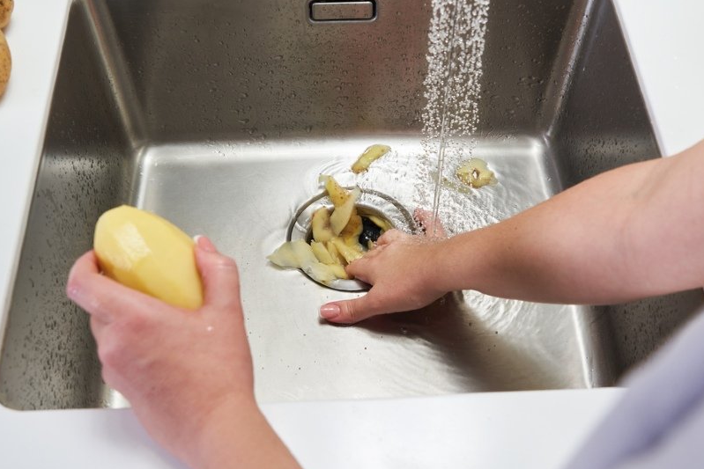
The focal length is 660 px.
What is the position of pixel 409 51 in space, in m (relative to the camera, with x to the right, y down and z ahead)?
(0.08, -0.24, 0.88)

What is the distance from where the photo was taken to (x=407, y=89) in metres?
0.92

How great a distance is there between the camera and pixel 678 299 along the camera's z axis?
606mm

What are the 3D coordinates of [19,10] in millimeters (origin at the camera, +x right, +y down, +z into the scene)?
(-369, -249, 743)

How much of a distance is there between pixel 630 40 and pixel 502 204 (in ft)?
0.87

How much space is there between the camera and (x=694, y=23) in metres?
0.73

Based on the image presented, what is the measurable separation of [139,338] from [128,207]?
11cm

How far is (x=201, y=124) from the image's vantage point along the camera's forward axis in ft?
3.05

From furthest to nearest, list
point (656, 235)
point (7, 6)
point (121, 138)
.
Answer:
point (121, 138) → point (7, 6) → point (656, 235)

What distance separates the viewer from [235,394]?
1.33ft

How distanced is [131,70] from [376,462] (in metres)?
0.62

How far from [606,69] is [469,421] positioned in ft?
1.67

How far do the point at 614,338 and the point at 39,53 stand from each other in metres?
0.70

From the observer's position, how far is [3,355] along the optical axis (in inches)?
20.9

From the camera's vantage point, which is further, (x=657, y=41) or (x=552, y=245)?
(x=657, y=41)

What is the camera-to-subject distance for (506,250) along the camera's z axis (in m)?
0.62

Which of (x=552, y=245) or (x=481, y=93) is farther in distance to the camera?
(x=481, y=93)

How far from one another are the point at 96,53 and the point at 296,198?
1.00 feet

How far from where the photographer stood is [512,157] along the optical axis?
0.94 metres

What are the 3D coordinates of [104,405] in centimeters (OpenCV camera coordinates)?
(-27, 18, 72)

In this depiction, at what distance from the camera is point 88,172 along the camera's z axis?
778mm

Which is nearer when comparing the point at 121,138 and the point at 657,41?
the point at 657,41

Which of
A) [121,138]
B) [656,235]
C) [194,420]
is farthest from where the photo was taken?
[121,138]
